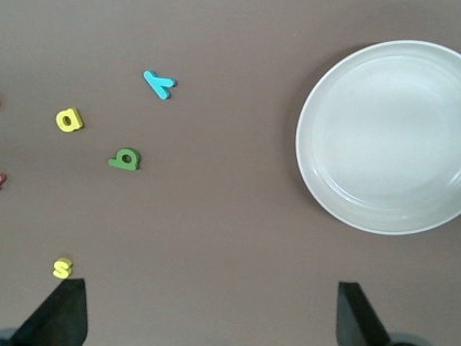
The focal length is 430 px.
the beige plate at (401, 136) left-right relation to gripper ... right
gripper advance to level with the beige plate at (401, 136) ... 27 cm
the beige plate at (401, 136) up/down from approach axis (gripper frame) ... 3 cm up
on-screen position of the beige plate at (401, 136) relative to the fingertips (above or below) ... above
